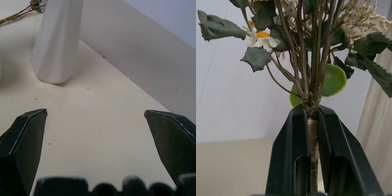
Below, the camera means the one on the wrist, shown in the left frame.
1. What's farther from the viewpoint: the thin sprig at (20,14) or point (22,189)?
thin sprig at (20,14)
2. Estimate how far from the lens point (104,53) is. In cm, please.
40.9
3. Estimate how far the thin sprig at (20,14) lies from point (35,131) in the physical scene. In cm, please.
39.2
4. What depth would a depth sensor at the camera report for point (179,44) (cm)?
65.0
